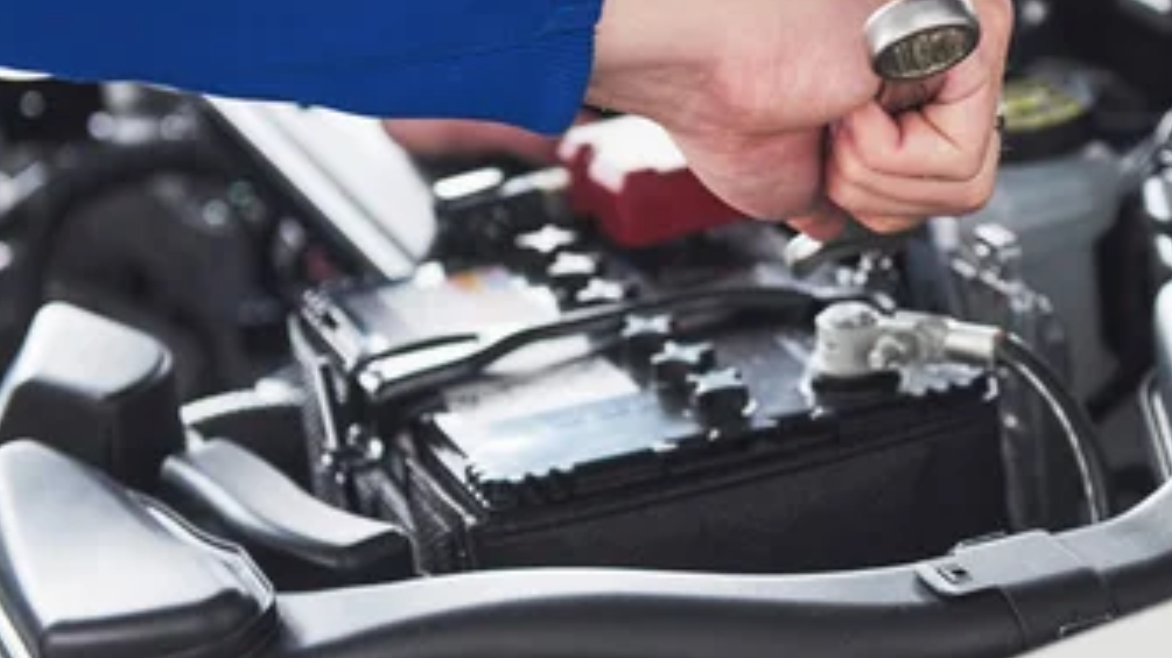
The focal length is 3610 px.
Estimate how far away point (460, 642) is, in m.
1.064
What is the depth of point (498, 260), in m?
1.386
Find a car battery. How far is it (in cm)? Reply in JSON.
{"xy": [648, 432], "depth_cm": 118.8}
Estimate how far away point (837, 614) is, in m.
1.069
